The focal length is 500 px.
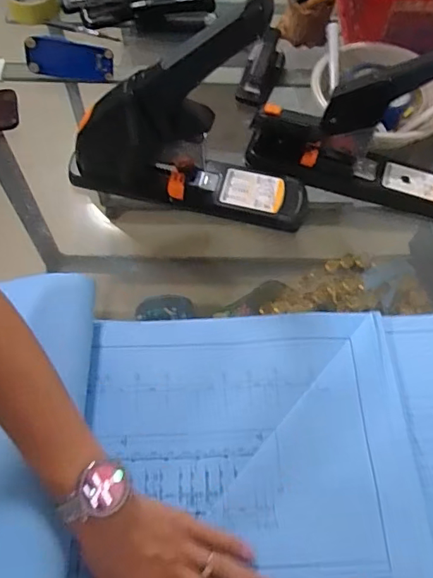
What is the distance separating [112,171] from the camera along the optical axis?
670 millimetres

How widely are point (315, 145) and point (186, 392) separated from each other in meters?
0.389

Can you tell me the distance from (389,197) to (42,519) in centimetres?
55.9

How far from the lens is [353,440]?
0.528 m

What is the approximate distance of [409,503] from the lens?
50.6cm

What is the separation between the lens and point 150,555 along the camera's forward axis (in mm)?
440

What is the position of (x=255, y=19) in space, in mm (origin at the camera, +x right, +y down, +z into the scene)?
(35, -247, 436)

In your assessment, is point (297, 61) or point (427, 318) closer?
point (427, 318)

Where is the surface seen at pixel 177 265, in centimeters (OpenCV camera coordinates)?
(-11.6, -7.2, 148.5)

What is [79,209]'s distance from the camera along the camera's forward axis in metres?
1.612

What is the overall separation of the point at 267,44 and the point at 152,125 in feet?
1.102

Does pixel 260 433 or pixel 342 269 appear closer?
pixel 260 433

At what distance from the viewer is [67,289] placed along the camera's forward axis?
55.7cm

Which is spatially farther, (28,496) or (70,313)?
(70,313)

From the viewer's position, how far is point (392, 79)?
550 millimetres

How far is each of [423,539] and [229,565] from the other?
0.599ft

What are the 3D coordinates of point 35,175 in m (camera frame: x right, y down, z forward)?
(-0.557, -0.351, 1.511)

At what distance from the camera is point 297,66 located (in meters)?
0.860

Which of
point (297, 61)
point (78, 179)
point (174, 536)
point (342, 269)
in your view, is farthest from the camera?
point (342, 269)

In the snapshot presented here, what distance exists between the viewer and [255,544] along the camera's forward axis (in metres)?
0.484

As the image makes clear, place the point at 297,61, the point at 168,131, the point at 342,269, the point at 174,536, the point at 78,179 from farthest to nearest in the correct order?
1. the point at 342,269
2. the point at 297,61
3. the point at 78,179
4. the point at 168,131
5. the point at 174,536

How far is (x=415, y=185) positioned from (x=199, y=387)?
0.414m

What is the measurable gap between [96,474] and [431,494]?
1.066 feet
